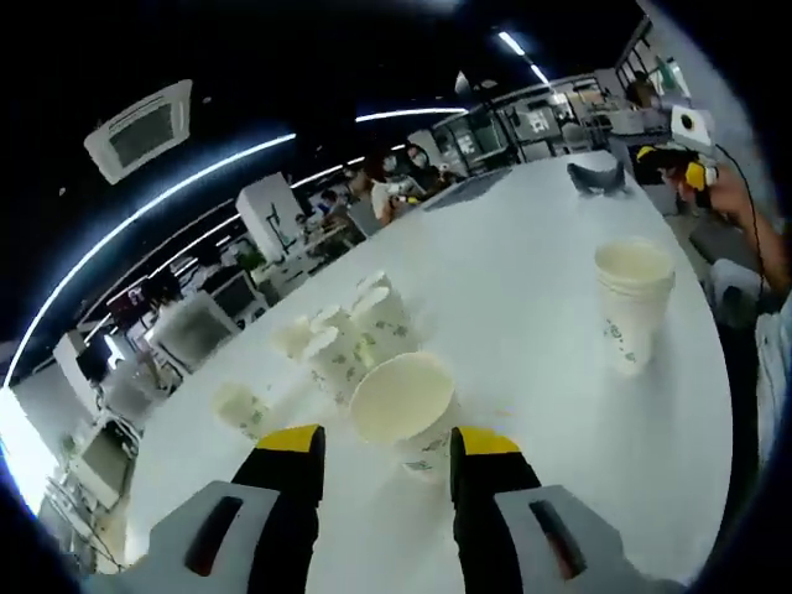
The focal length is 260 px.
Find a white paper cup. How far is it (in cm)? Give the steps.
Position in the image: (331, 355)
Endpoints: (317, 384), (356, 342)
Size in pixels = sqrt((356 - 317)^2 + (384 - 342)^2) = 57 px
Physical size ≈ 6.2 cm
Distance from the camera = focal length * physical size / size in pixels = 260 * 6.2 / 57 = 28.3 cm
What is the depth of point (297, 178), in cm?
488.0
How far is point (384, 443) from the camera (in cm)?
12.7
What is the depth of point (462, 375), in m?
0.257
